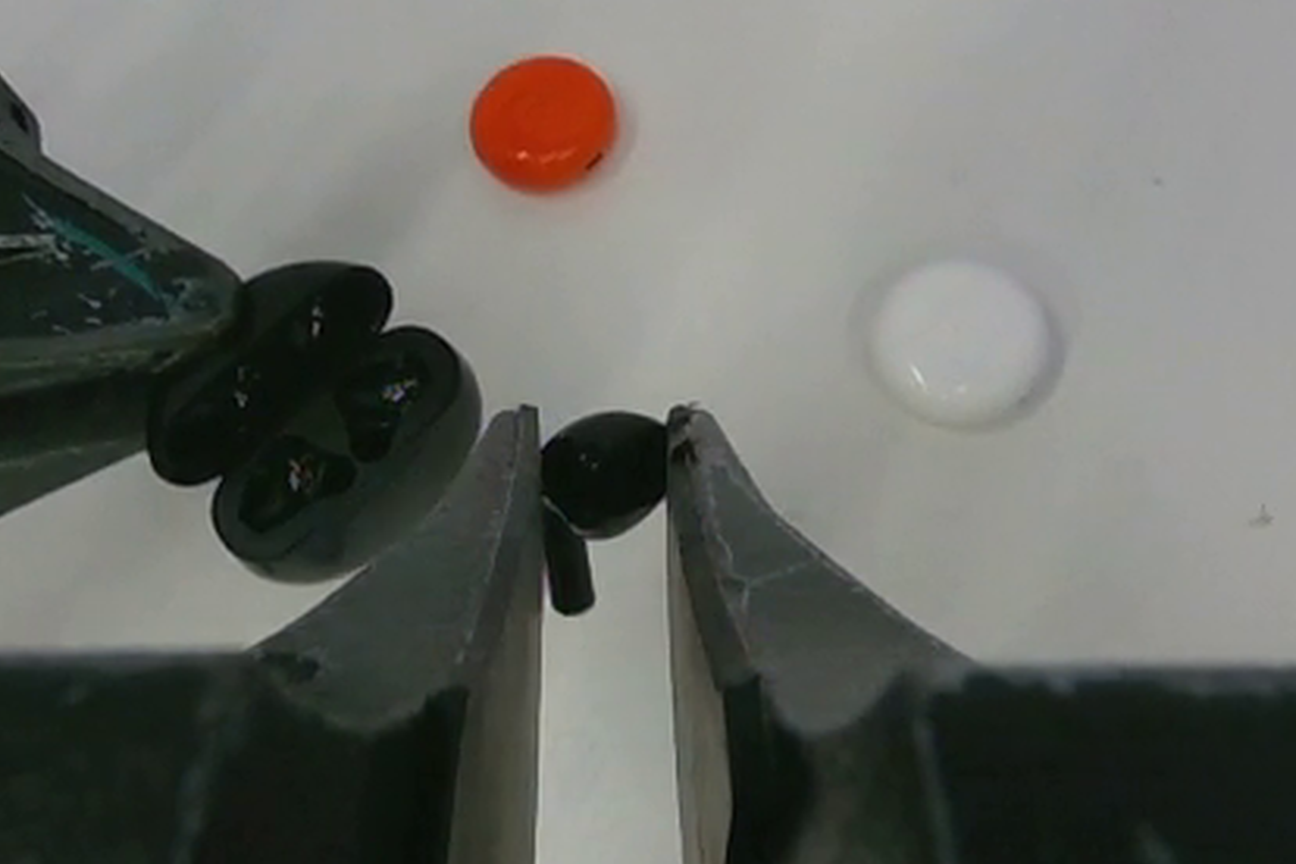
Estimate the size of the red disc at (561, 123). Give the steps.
Real size ≈ 4.8 cm
Endpoints: (471, 123), (615, 123)
Size in pixels = 615 − 471 = 144 px
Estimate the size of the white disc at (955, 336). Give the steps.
Real size ≈ 4.9 cm
Endpoints: (899, 280), (1023, 404)
Size in pixels = √((1023 − 899)² + (404 − 280)²) = 175 px
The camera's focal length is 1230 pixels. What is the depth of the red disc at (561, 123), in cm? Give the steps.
Depth = focal length × real size ÷ size in pixels = 1230 × 4.8 ÷ 144 = 41.0 cm
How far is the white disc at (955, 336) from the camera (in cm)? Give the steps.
Depth = focal length × real size ÷ size in pixels = 1230 × 4.9 ÷ 175 = 34.4 cm
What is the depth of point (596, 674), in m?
0.327
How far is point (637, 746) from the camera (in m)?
0.317
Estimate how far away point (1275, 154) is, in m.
0.371
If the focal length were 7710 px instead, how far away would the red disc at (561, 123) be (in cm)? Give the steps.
Depth = focal length × real size ÷ size in pixels = 7710 × 4.8 ÷ 144 = 257.0 cm
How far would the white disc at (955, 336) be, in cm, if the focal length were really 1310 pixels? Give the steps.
Depth = focal length × real size ÷ size in pixels = 1310 × 4.9 ÷ 175 = 36.7 cm
